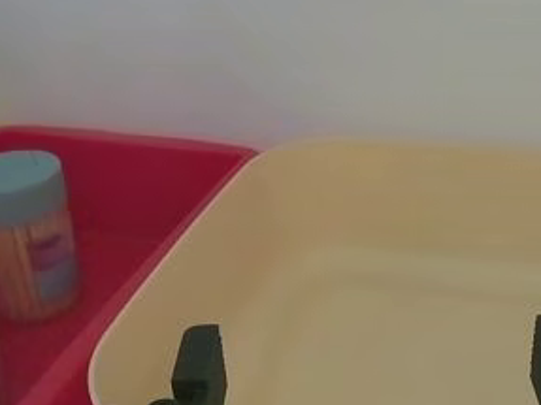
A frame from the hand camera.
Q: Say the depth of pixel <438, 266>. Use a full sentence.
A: Pixel <438, 266> lies at roughly 43.0 centimeters from the camera.
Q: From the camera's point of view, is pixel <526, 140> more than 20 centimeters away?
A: yes
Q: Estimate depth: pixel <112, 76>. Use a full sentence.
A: In this image, the depth of pixel <112, 76> is roughly 47.5 centimeters.
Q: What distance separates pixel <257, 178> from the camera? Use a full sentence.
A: Pixel <257, 178> has a depth from the camera of 41.1 centimeters.
